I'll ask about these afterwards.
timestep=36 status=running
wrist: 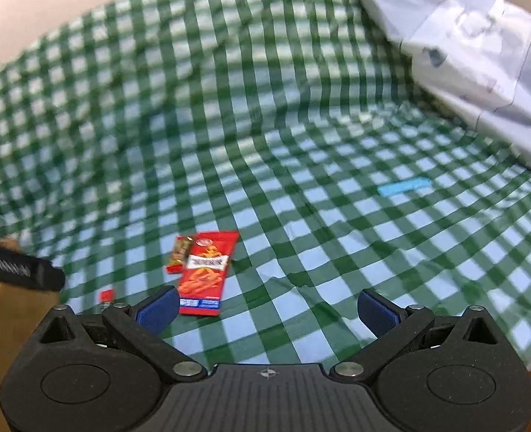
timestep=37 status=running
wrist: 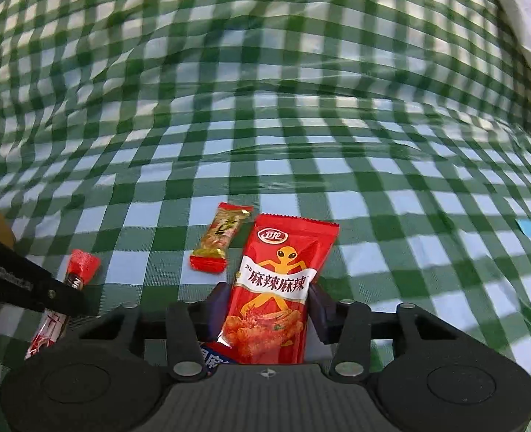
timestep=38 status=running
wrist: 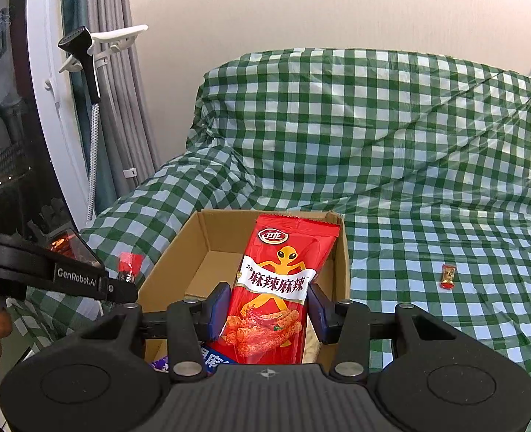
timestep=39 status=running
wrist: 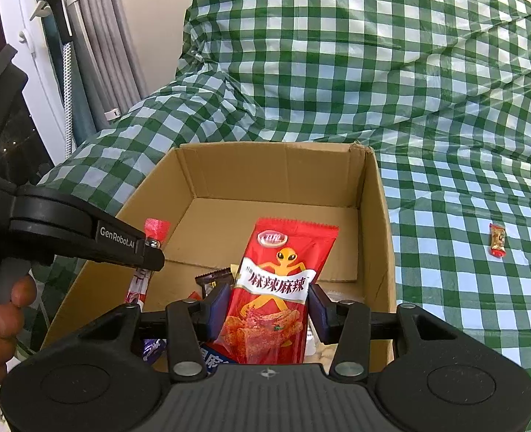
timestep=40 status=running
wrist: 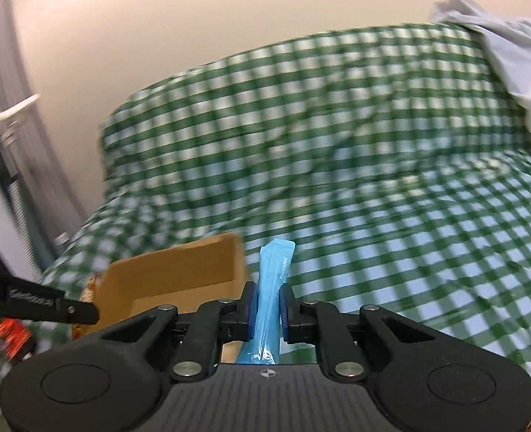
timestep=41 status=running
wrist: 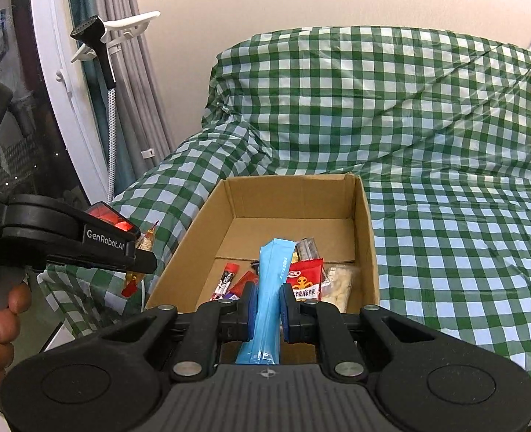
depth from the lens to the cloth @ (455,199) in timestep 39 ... 40 centimetres
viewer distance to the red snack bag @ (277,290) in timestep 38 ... 14 centimetres
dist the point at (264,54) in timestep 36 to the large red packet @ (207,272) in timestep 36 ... 48 centimetres
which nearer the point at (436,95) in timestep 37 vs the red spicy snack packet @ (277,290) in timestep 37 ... the red spicy snack packet @ (277,290) in timestep 37
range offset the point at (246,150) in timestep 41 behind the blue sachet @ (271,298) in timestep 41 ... 60 centimetres
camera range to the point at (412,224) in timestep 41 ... 54 centimetres
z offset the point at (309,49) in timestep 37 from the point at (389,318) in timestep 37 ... 27 centimetres
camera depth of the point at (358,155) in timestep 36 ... 50 centimetres
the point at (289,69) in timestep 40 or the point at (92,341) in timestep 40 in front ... the point at (92,341) in timestep 40
